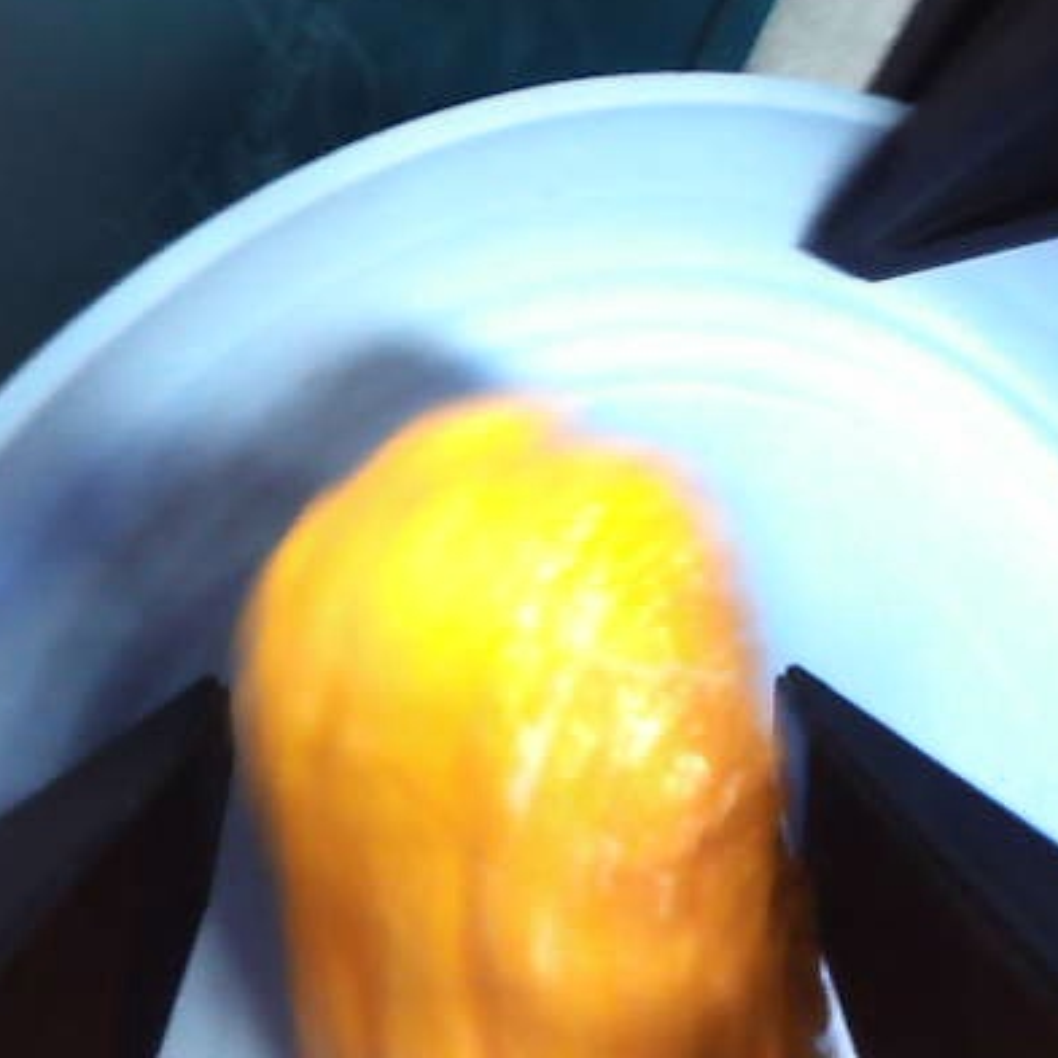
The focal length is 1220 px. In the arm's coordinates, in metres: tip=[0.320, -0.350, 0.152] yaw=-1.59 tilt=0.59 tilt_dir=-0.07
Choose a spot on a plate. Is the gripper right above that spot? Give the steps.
Plate: at (1029, 491)
Where the gripper would land: (517, 707)
Offset right in the picture ≈ 0.068 m
Offset up in the picture ≈ 0.026 m
Picture right, in the arm's axes = (cos(yaw), sin(yaw)) = (cos(-1.59), sin(-1.59)) = (-0.019, -1.000)
Picture up, in the arm's axes = (-sin(yaw), cos(yaw)) = (1.000, -0.019)
Move = offset right × picture right + offset up × picture up = 0.068 × (-0.019, -1.000) + 0.026 × (1.000, -0.019) = (0.025, -0.068) m
New position = tip + move = (0.320, -0.350) + (0.025, -0.068) = (0.345, -0.418) m
Length of the move = √(0.025² + (-0.068)²) = 0.072 m
Lined up (within 0.02 m)? 0.072 ≥ 0.02, so no
